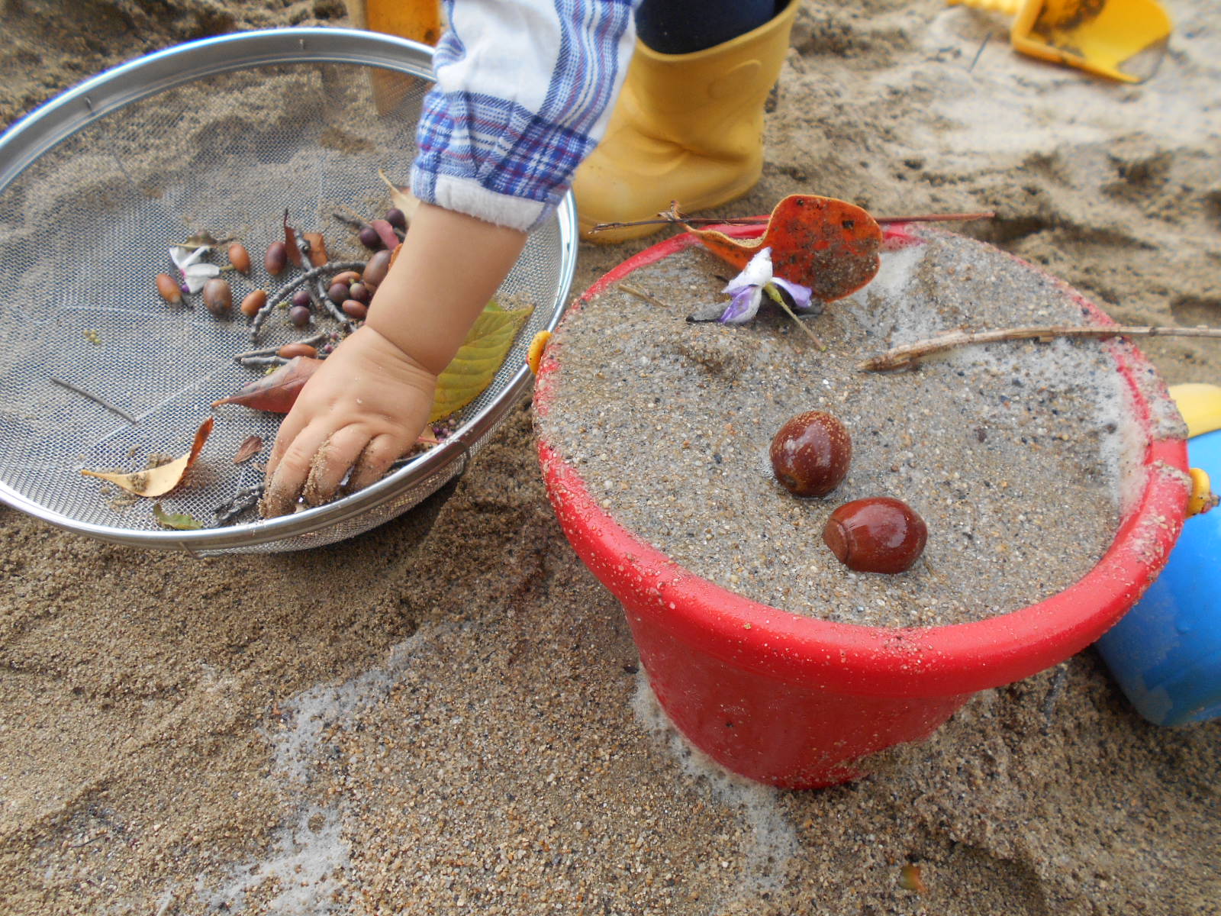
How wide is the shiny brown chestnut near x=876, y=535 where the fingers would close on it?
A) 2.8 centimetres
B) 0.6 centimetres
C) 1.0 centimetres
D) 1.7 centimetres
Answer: A
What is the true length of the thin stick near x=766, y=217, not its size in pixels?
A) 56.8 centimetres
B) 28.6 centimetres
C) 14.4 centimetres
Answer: C
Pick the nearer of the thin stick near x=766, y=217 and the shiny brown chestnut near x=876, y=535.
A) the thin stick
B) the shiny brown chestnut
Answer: B
